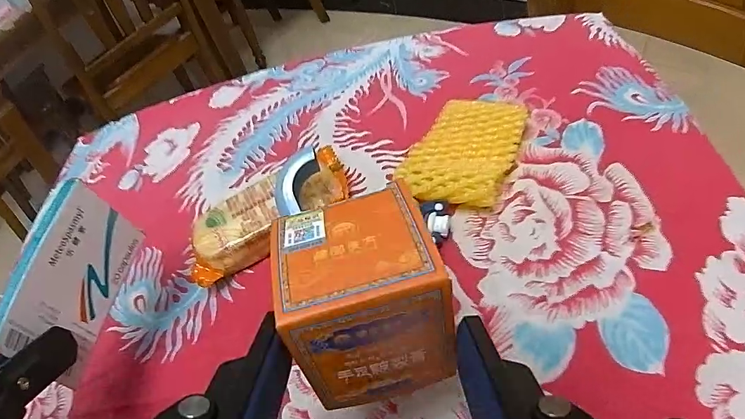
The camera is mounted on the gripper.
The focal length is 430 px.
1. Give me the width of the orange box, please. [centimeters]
4.2
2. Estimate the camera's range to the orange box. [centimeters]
10.5
